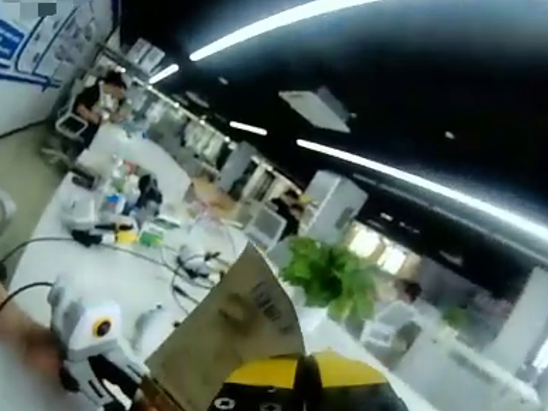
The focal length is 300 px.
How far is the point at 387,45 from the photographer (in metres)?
2.440

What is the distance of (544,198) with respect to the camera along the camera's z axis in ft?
8.040

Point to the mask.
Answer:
(230, 332)

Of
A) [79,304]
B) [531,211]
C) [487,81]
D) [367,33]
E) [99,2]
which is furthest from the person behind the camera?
[99,2]

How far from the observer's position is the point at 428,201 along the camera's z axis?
15.676ft

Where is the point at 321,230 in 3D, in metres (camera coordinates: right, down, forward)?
(0.913, 0.489, 5.735)

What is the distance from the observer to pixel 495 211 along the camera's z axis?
3299mm

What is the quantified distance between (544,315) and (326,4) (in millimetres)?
5468

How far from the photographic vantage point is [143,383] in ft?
0.726

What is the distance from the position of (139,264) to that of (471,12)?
7.979ft

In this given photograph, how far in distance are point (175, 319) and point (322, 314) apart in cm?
56.9

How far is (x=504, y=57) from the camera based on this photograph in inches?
61.75

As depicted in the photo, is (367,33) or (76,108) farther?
(76,108)

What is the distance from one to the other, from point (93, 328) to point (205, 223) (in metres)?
1.245

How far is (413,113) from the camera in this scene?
3.151 meters

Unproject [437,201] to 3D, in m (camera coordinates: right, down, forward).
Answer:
(2.814, -0.096, 4.665)

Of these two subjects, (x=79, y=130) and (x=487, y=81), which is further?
(x=79, y=130)

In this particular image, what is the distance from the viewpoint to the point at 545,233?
269.7 centimetres
